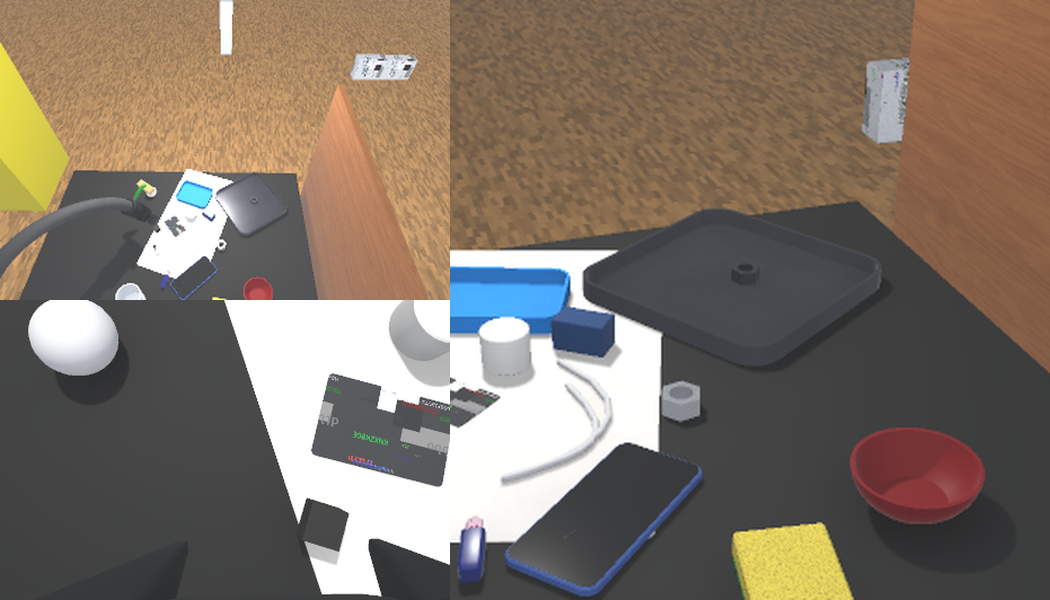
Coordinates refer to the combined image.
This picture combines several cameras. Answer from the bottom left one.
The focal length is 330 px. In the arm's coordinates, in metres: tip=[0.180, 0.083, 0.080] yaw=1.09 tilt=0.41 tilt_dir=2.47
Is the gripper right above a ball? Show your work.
Ball: pixel (73, 335)
Spot straight below the gripper: (267, 513)
Error right in the image ≈ -0.098 m
Error up in the image ≈ 0.094 m
Image right, in the arm's axes = (cos(yaw), sin(yaw)) = (cos(1.09), sin(1.09)) = (0.462, 0.887)
Image up, in the arm's axes = (-sin(yaw), cos(yaw)) = (-0.887, 0.462)
Move = error right · image right + error up · image up = -0.098 · (0.462, 0.887) + 0.094 · (-0.887, 0.462) = (-0.129, -0.043) m
New position = tip + move = (0.180, 0.083) + (-0.129, -0.043) = (0.051, 0.040) m
Distance to move = √((-0.129)² + (-0.043)²) = 0.136 m
Lined up (within 0.02 m)? 0.136 ≥ 0.02, so no
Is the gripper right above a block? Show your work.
Block: pixel (323, 525)
Spot straight below the gripper: (267, 513)
Error right in the image ≈ 0.030 m
Error up in the image ≈ -0.004 m
Image right, in the arm's axes = (cos(yaw), sin(yaw)) = (cos(1.09), sin(1.09)) = (0.462, 0.887)
Image up, in the arm's axes = (-sin(yaw), cos(yaw)) = (-0.887, 0.462)
Move = error right · image right + error up · image up = 0.030 · (0.462, 0.887) + (-0.004) · (-0.887, 0.462) = (0.017, 0.025) m
New position = tip + move = (0.180, 0.083) + (0.017, 0.025) = (0.197, 0.108) m
Distance to move = √(0.017² + 0.025²) = 0.030 m
Lined up (within 0.02 m)? 0.030 ≥ 0.02, so no
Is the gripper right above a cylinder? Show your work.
Cylinder: pixel (438, 316)
Spot straight below the gripper: (267, 513)
Error right in the image ≈ 0.096 m
Error up in the image ≈ 0.111 m
Image right, in the arm's axes = (cos(yaw), sin(yaw)) = (cos(1.09), sin(1.09)) = (0.462, 0.887)
Image up, in the arm's axes = (-sin(yaw), cos(yaw)) = (-0.887, 0.462)
Move = error right · image right + error up · image up = 0.096 · (0.462, 0.887) + 0.111 · (-0.887, 0.462) = (-0.054, 0.136) m
New position = tip + move = (0.180, 0.083) + (-0.054, 0.136) = (0.126, 0.219) m
Distance to move = √((-0.054)² + 0.136²) = 0.146 m
Lined up (within 0.02 m)? 0.146 ≥ 0.02, so no
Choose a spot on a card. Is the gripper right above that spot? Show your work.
Card: pixel (383, 430)
Spot straight below the gripper: (267, 513)
Error right in the image ≈ 0.076 m
Error up in the image ≈ 0.050 m
Image right, in the arm's axes = (cos(yaw), sin(yaw)) = (cos(1.09), sin(1.09)) = (0.462, 0.887)
Image up, in the arm's axes = (-sin(yaw), cos(yaw)) = (-0.887, 0.462)
Move = error right · image right + error up · image up = 0.076 · (0.462, 0.887) + 0.050 · (-0.887, 0.462) = (-0.009, 0.091) m
New position = tip + move = (0.180, 0.083) + (-0.009, 0.091) = (0.171, 0.174) m
Distance to move = √((-0.009)² + 0.091²) = 0.091 m
Lined up (within 0.02 m)? 0.091 ≥ 0.02, so no
